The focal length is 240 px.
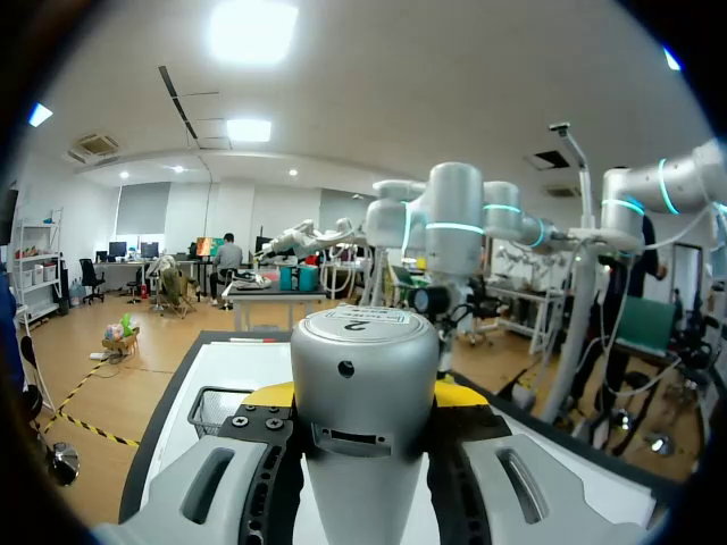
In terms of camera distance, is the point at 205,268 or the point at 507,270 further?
the point at 205,268

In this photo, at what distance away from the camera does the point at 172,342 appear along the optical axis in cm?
192.4

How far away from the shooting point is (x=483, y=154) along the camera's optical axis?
285.7 centimetres

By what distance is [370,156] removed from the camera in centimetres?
354.7

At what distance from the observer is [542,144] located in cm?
204.8

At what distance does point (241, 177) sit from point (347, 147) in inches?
96.26

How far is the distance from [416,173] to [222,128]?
11.069ft

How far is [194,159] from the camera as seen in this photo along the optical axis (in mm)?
2857

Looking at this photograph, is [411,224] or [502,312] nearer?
[411,224]

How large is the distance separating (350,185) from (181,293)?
3.93m

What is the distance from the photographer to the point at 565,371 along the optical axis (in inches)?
29.58

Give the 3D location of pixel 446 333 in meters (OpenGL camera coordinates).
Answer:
(0.123, -0.083, -0.362)

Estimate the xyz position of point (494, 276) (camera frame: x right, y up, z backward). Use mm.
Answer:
(1943, 73, -3385)

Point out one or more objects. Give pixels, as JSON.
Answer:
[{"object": "probe", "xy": [364, 409]}]

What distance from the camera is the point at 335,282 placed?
15.207 ft

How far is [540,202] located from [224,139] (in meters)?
5.81

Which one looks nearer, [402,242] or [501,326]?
[402,242]

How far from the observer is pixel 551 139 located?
183.4cm
